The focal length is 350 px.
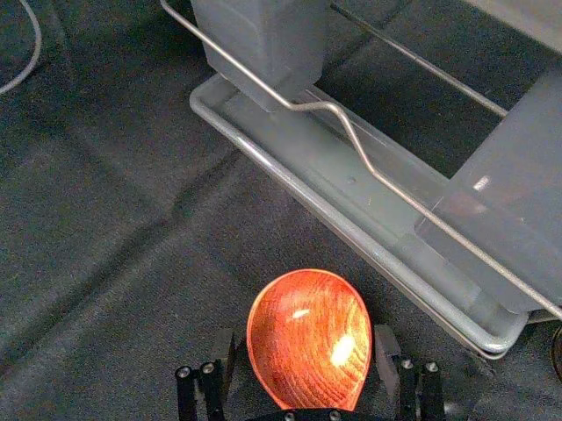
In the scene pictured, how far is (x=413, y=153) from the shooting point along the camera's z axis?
23.0cm

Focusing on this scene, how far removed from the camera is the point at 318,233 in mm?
207

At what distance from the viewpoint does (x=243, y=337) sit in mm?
185

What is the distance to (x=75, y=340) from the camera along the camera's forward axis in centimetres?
18.4

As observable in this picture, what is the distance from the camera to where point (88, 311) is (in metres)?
0.190

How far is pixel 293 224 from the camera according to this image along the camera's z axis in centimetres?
21.0

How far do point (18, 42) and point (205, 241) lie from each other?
0.231 m

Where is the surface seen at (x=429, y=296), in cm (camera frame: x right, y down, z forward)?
(7.6, 4.4, 17.6)

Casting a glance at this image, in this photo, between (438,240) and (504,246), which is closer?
(504,246)

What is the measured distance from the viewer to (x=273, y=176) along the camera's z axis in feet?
0.711

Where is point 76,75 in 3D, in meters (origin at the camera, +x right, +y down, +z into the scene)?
(-0.154, -0.102, 0.258)

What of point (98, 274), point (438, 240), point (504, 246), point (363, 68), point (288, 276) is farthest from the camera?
point (363, 68)

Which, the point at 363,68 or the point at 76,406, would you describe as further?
the point at 363,68

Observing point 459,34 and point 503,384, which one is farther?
point 459,34

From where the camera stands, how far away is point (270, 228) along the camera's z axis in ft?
0.687

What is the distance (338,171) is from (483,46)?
0.171 meters

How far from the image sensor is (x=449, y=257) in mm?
155

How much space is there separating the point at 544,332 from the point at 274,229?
15.7 centimetres

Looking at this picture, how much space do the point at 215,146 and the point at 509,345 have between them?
0.657 feet

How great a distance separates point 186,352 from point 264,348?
0.046 metres

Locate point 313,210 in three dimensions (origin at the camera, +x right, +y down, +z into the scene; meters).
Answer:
(0.019, -0.001, 0.205)

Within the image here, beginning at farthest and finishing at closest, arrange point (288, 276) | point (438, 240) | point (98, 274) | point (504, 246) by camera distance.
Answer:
point (98, 274), point (288, 276), point (438, 240), point (504, 246)

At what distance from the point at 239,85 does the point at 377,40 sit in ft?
0.470
